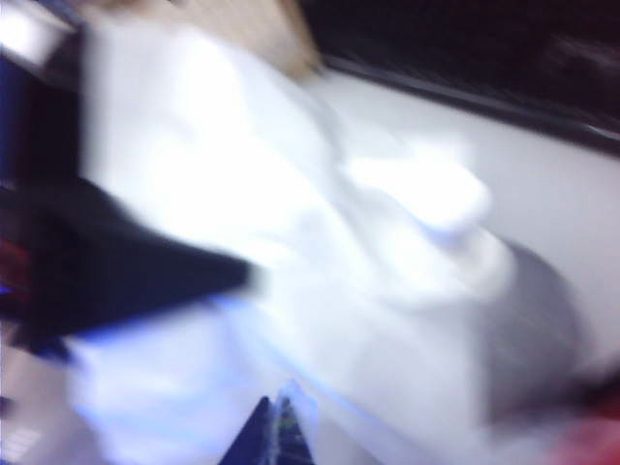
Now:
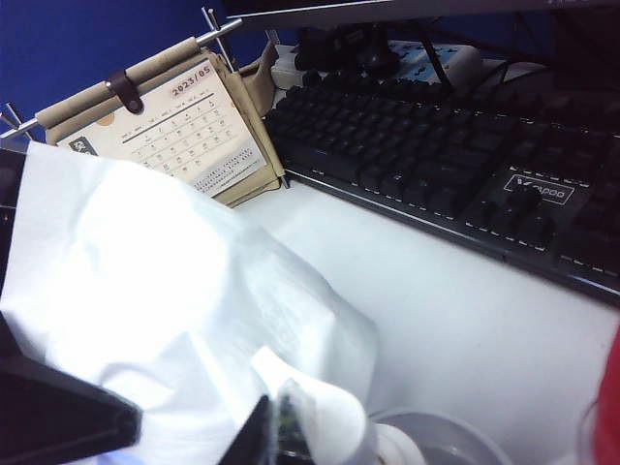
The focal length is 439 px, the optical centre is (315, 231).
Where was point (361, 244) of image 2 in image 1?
[401, 127]
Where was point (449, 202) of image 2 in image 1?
[496, 75]
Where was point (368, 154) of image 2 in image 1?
[408, 34]
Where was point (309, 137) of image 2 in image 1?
[343, 21]
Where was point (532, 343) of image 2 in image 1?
[573, 204]
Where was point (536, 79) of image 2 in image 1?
out of view
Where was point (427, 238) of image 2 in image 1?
[469, 117]
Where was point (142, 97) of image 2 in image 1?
out of view
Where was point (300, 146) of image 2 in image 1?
[335, 32]
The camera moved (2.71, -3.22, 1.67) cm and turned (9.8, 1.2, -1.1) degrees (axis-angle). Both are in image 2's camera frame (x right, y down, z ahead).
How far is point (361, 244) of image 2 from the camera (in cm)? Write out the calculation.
In image 1: (401, 127)
Lens distortion: small
Corrected for the turn = (401, 127) rotated by (-9.8, -1.2, 1.1) degrees = (391, 206)
Shift in y = 206 - 244 = -38 px
Pixels from centre = 206 - 231 = -25 px
Depth = (focal length * move down - pixels from centre * move ahead) / shift = (439 * (-3.22) - (-25) * 1.67) / (-38) = (-1413.58 - (-41.75)) / (-38) = -1371.83 / (-38) = 36.1 cm
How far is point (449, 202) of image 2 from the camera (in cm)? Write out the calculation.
In image 1: (496, 75)
Lens distortion: small
Corrected for the turn = (496, 75) rotated by (-9.8, -1.2, 1.1) degrees = (480, 160)
Shift in y = 160 - 202 = -42 px
Pixels from centre = 160 - 231 = -71 px
Depth = (focal length * move down - pixels from centre * move ahead) / shift = (439 * (-3.22) - (-71) * 1.67) / (-42) = (-1413.58 - (-118.57)) / (-42) = -1295.01 / (-42) = 30.8 cm
